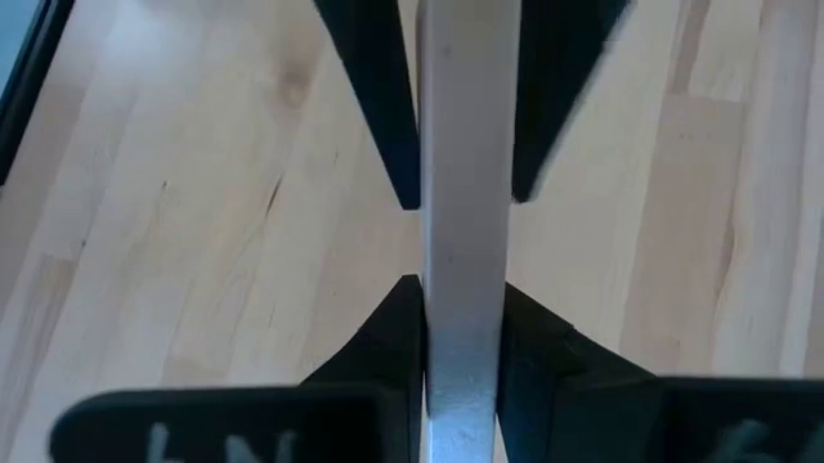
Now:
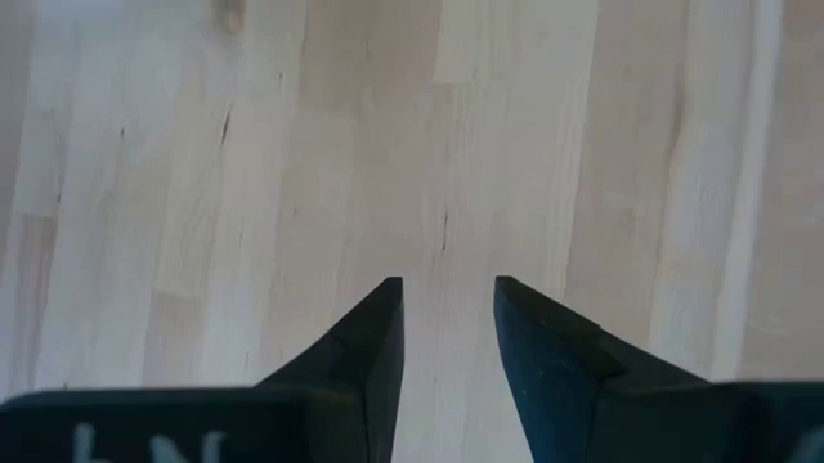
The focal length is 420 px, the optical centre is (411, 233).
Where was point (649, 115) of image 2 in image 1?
[698, 248]
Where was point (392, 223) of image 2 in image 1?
hidden
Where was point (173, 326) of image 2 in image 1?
hidden
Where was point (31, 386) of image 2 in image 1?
[8, 443]
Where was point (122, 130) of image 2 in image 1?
[164, 184]
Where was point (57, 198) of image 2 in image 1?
[81, 242]
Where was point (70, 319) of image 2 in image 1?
[69, 373]
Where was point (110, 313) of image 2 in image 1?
[116, 372]
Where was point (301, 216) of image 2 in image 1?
[340, 299]
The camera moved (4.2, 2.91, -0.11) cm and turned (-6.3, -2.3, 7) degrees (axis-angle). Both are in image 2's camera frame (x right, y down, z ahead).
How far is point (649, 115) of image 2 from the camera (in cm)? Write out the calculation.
Same point in image 1: (698, 248)
Lens distortion: small
With the camera's turn undone = (698, 248) rotated by (6.3, 2.3, -7) degrees = (722, 164)
Disparity in x = 722 - 649 = 73 px
Pixels from centre = 722 - 411 = 311 px
Depth = (focal length * move right - pixels from centre * move ahead) / disparity = (420 * 4.2 - 311 * (-0.11)) / 73 = (1764 - (-34.21)) / 73 = 1798.21 / 73 = 24.6 cm
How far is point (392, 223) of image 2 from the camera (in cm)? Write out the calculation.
Same point in image 1: hidden, so can't triangulate
Depth: about 27.0 cm
